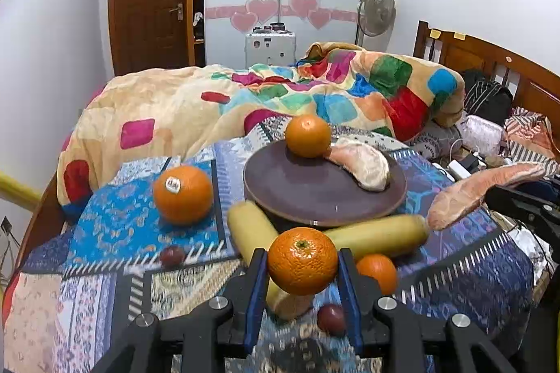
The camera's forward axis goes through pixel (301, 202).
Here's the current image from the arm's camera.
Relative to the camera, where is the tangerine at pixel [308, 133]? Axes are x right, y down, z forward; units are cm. (0.6, -7.8, 32.1)
